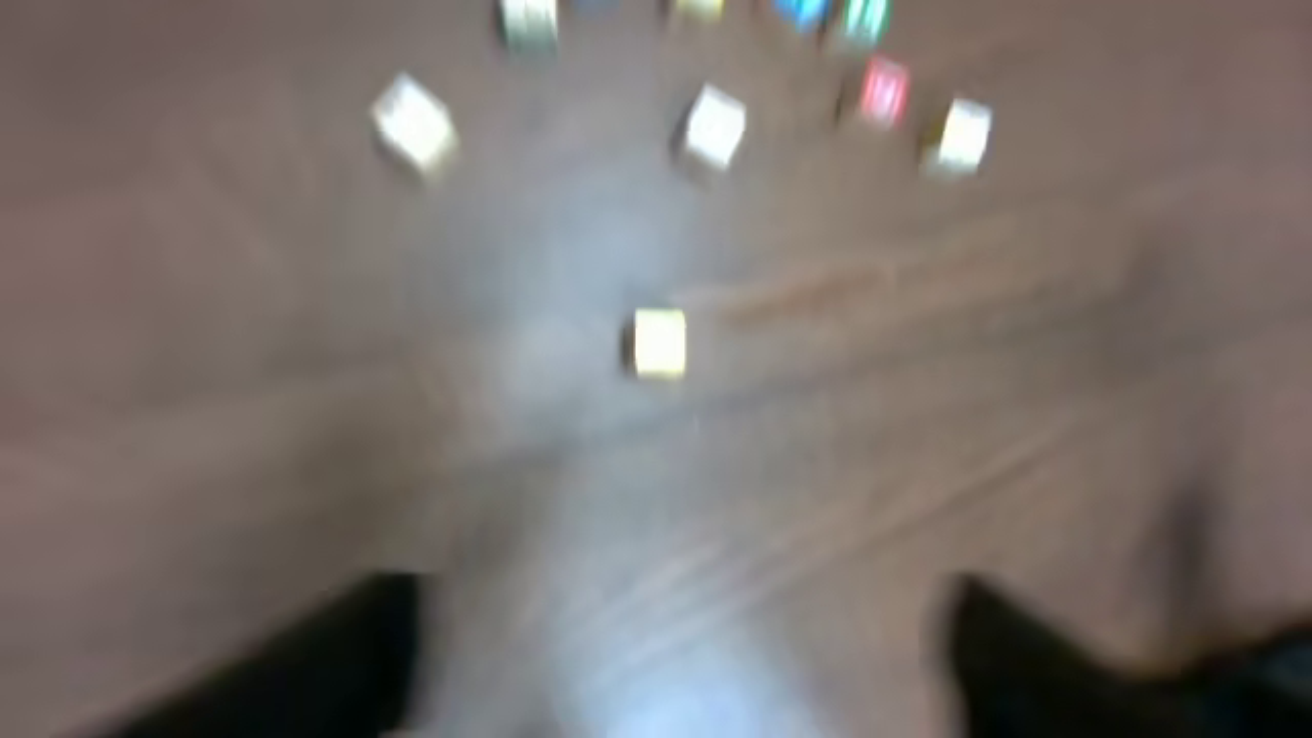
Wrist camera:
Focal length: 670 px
If I poke the left side of the bee cube located at (413, 119), as seen in the image, does it move closer to the red-faced cube located at (886, 83)?
yes

Where would you grab the bee cube located at (413, 119), its right or left side, to pull it in toward the middle of the image?
right

Suppose the wrist-camera picture is spun 180 degrees. Of the plain yellow cube located at (659, 324) or the red-faced cube located at (886, 83), which ends up closer to the image's bottom?
the red-faced cube

In a mirror-image copy of this picture, where would the plain yellow cube located at (659, 324) be relative to the red-faced cube located at (886, 83): right or left?
right

